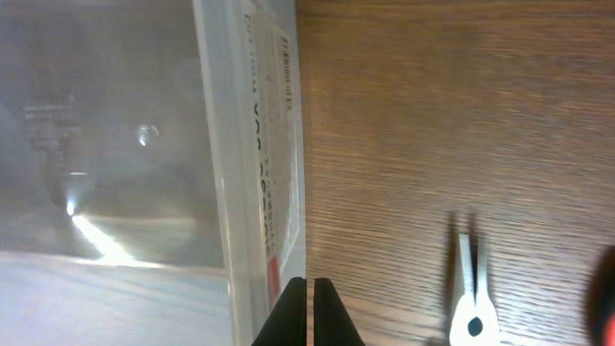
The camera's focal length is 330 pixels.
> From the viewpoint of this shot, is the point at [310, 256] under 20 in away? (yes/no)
Yes
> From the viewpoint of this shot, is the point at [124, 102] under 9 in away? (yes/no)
Yes
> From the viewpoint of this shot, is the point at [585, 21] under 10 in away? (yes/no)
Yes
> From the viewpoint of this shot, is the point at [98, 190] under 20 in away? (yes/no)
Yes
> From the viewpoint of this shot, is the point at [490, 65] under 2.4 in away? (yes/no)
No
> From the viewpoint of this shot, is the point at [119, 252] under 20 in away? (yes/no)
Yes
